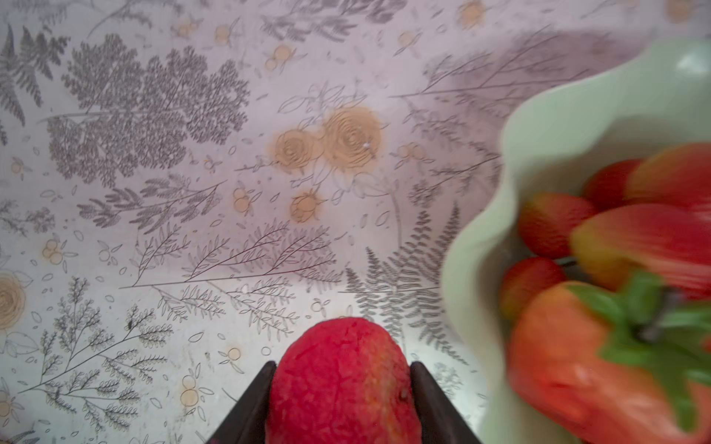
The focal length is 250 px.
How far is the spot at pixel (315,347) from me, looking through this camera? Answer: about 73 mm
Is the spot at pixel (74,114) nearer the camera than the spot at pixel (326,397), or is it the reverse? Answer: the spot at pixel (326,397)
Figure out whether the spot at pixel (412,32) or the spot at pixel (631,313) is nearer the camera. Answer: the spot at pixel (631,313)
